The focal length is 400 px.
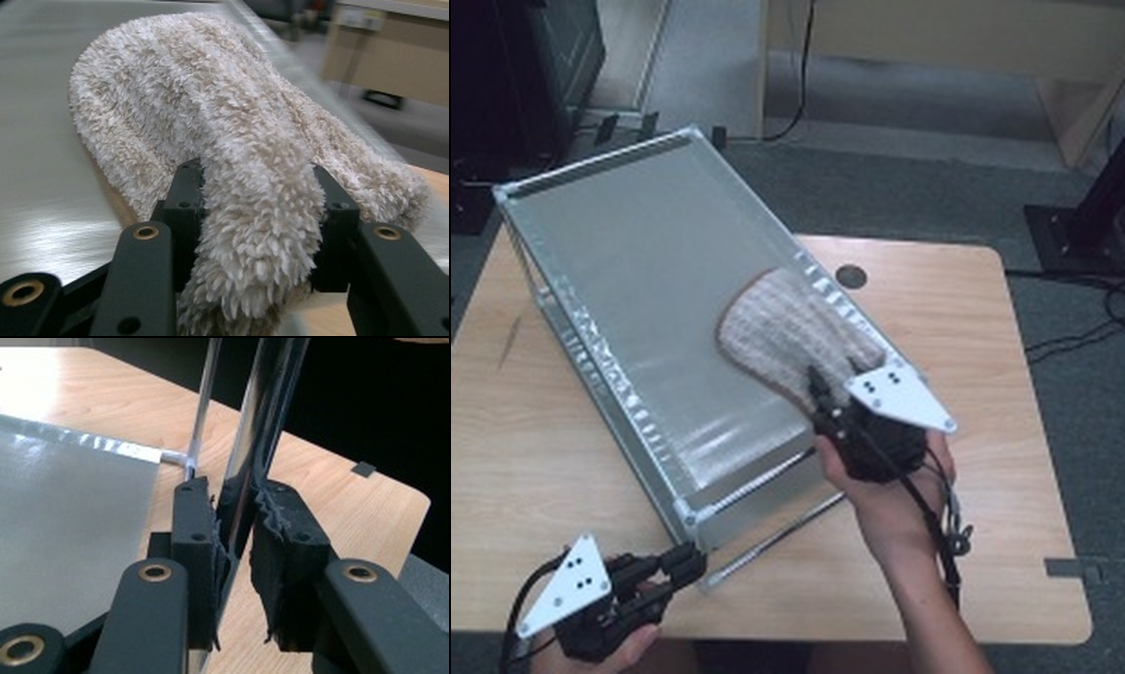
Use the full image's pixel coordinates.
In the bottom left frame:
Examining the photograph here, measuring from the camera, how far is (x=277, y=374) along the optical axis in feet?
0.28

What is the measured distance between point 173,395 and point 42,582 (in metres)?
0.41

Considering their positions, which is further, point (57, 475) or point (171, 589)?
point (57, 475)

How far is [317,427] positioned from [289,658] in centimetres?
94.2

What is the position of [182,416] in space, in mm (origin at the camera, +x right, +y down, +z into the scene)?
(-54, -112, 494)

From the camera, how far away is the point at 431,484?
1027 millimetres

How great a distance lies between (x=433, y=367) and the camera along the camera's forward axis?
0.93 m

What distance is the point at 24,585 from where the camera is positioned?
7.94 inches

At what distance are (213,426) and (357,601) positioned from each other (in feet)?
1.45

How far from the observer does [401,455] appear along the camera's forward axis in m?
1.03

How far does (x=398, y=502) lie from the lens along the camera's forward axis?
0.43 meters

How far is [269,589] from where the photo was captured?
8.7 cm

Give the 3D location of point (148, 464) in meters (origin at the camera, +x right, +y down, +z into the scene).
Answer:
(-0.071, -0.039, 0.359)

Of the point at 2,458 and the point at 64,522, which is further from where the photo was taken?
the point at 2,458

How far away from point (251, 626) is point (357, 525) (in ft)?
0.59

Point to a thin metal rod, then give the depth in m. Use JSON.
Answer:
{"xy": [261, 416], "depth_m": 0.088}

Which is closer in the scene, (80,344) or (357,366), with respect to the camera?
(357,366)

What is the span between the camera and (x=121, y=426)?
1.373ft
